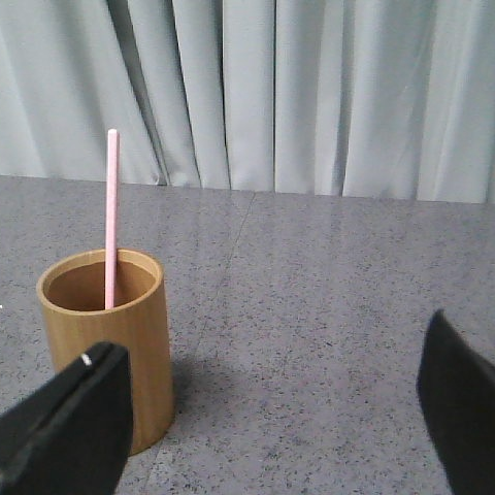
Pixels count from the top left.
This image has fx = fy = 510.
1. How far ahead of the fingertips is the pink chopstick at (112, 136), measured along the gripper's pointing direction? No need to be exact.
Approx. 28 centimetres.
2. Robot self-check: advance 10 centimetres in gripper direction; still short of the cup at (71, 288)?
Yes.
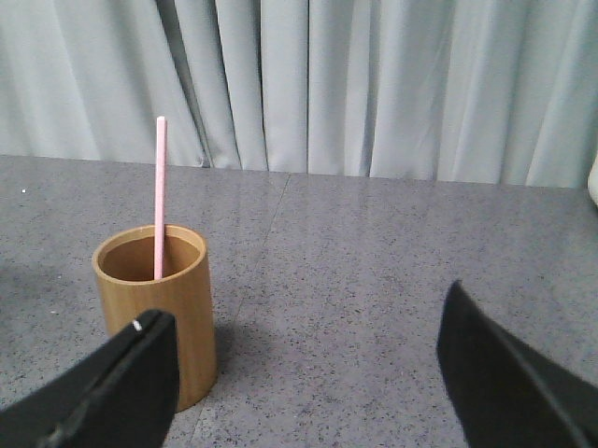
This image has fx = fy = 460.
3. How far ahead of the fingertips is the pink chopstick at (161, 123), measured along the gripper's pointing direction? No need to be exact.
Approx. 27 centimetres.
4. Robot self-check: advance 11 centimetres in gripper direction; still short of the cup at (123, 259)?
Yes.
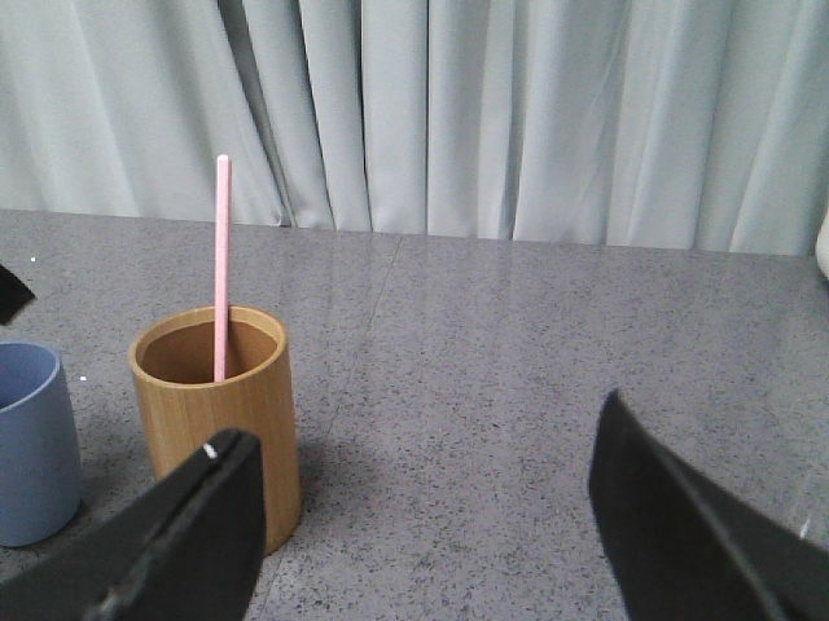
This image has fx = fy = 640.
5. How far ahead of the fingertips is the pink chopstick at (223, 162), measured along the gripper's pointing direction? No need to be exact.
Approx. 28 centimetres.
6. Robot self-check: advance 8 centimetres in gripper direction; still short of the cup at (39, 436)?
Yes.
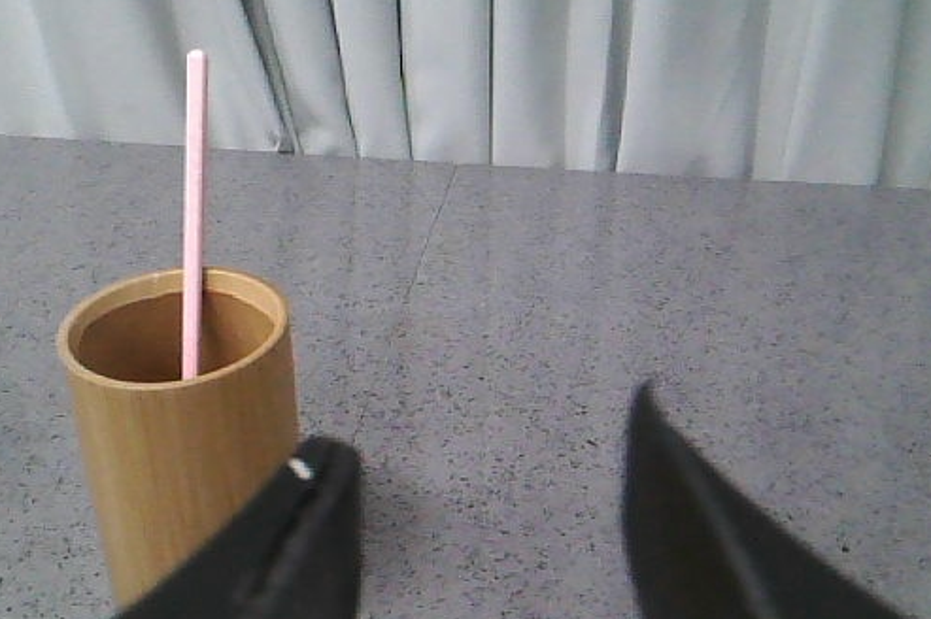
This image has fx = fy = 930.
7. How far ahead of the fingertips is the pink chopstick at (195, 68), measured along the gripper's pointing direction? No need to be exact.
Approx. 28 centimetres.
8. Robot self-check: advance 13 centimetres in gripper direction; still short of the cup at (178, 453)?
Yes.
